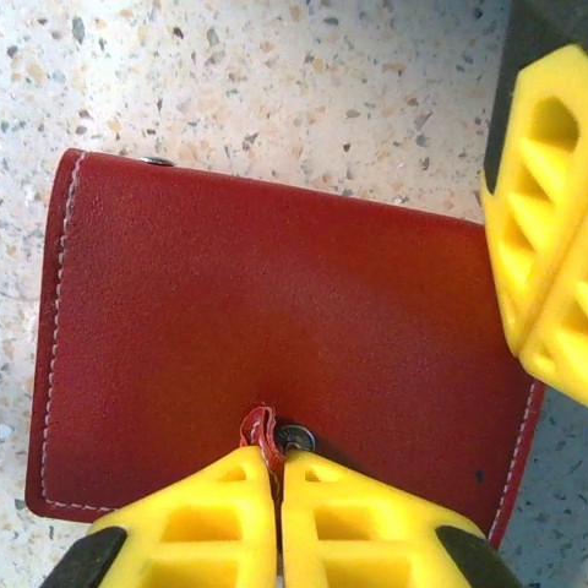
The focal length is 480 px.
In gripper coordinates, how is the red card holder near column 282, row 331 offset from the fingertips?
0.1 cm right, then 2.6 cm up, then 1.2 cm forward.
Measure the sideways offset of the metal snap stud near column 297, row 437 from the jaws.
0.4 cm right.
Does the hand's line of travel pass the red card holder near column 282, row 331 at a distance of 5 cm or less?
Yep.
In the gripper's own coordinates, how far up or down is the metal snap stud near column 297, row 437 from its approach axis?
0.5 cm up.
